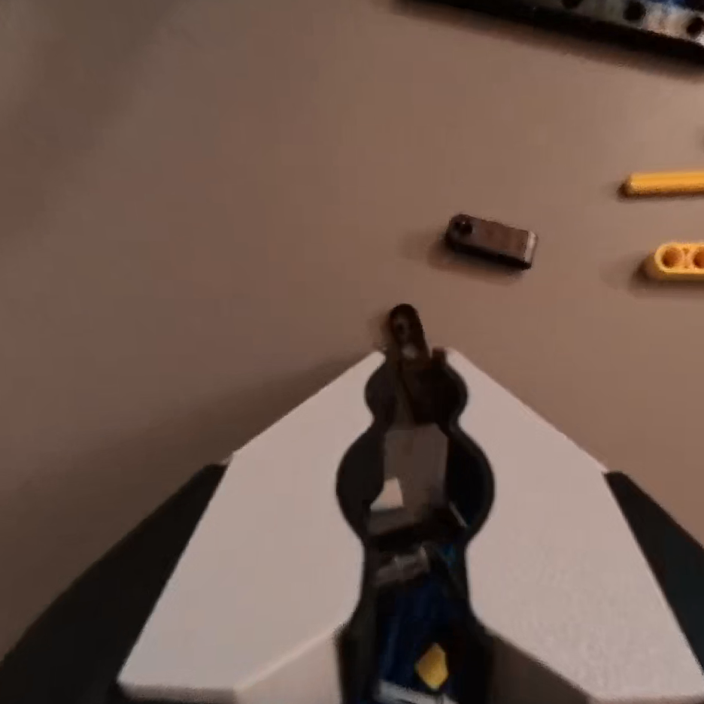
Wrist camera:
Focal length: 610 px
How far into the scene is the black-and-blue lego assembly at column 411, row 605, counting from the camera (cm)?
The black-and-blue lego assembly at column 411, row 605 sits about 14.4 centimetres away.
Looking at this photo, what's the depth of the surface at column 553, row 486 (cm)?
It's 8.7 centimetres away.
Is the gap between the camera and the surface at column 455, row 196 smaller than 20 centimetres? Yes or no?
Yes.
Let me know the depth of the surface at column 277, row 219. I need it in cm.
It's 16.5 centimetres away.
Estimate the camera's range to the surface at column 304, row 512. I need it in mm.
Approximately 86 millimetres.
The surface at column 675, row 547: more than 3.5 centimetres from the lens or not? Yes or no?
Yes.
